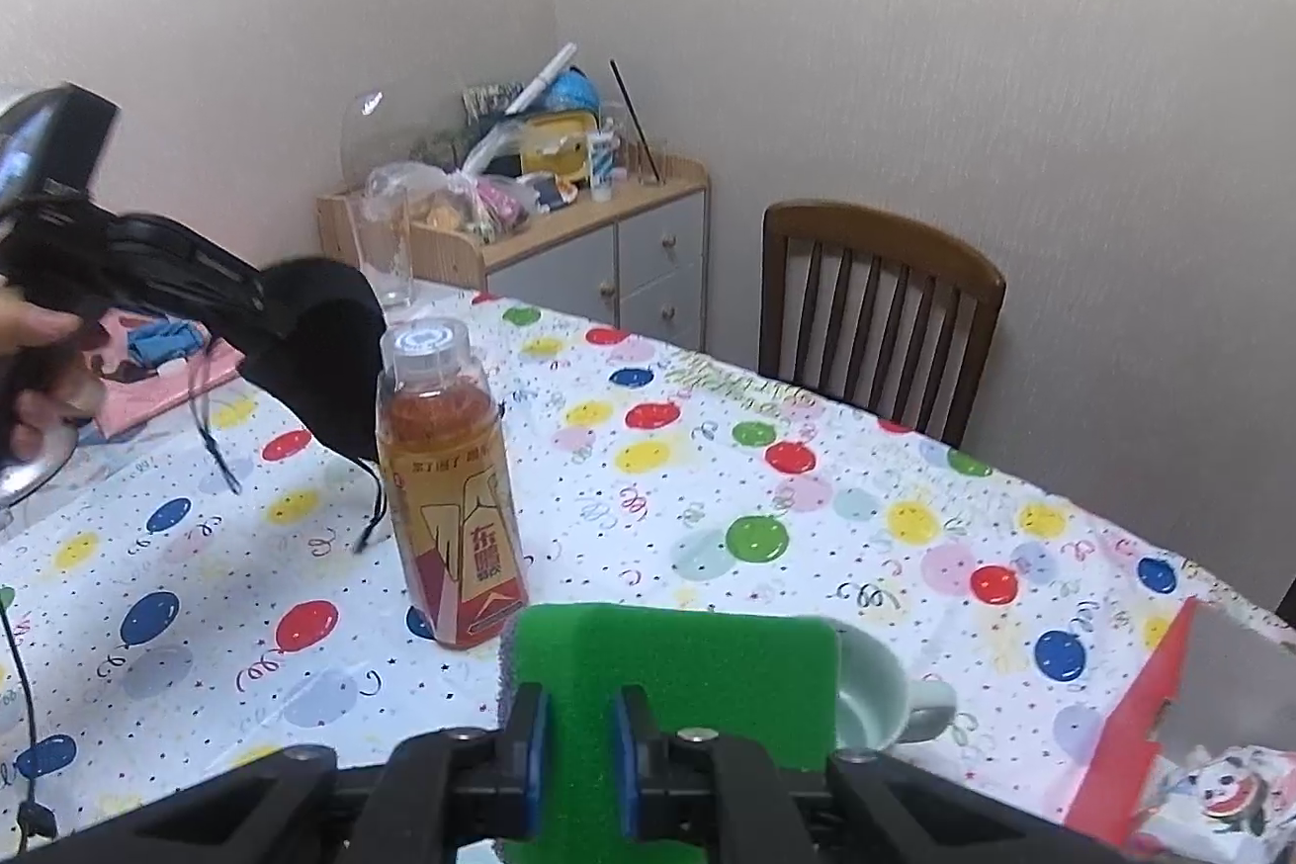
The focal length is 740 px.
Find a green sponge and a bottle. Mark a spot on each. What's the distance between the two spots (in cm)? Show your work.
Green sponge: at (738, 674), depth ~ 15.7 cm
Bottle: at (442, 447), depth ~ 35.4 cm
Gap across the image ~ 12.6 cm
Depth gap = 35.4 - 15.7 = 19.7 cm
Total distance = sqrt(gap across the image**2 + depth gap**2) = sqrt(12.6**2 + 19.7**2) = 23.4 cm
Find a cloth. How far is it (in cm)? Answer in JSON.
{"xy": [195, 625], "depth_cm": 45.4}
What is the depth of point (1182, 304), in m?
0.824
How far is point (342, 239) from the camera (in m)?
0.996
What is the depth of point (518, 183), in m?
0.995
